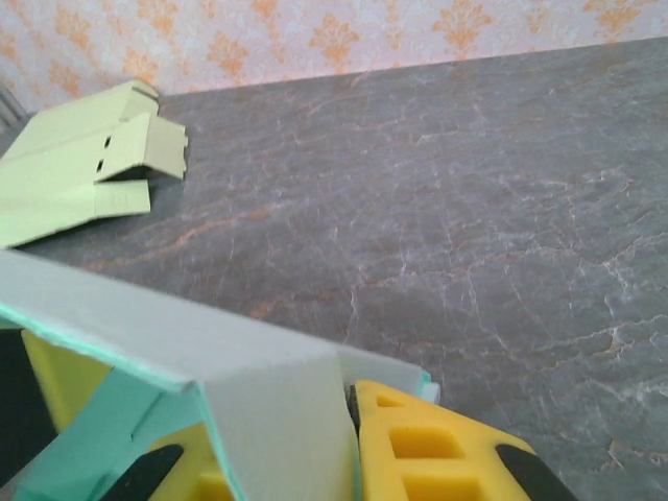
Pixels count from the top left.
Tell me how far into the scene the surface at (462, 311) sits, measured from the camera.

About 228 mm.

I need to know: is the surface at (284, 177) nearer the camera than the surface at (316, 34) is?

Yes.

What distance is the surface at (603, 94) from the camera at?

About 344 mm.

